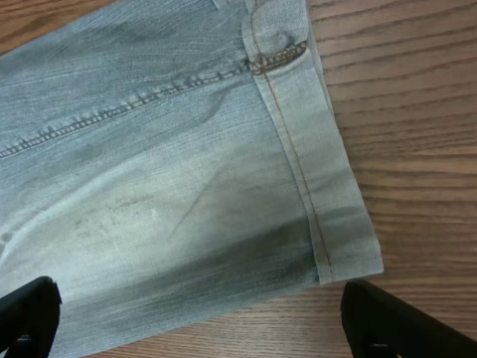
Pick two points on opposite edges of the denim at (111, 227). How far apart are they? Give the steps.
True size ≈ 24.6 cm
Endpoints: (56, 31), (142, 337)
Apparent size = √((142 - 56)² + (337 - 31)²) = 318 px
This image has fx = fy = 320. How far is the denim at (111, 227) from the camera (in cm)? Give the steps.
Distance = focal length × true size / apparent size = 320 × 24.6 / 318 = 24.8 cm
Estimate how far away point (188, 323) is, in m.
0.251
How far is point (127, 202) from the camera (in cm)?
24.4
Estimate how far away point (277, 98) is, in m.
0.206
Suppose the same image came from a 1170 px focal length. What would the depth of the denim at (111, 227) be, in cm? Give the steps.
Distance = focal length × true size / apparent size = 1170 × 24.6 / 318 = 90.5 cm
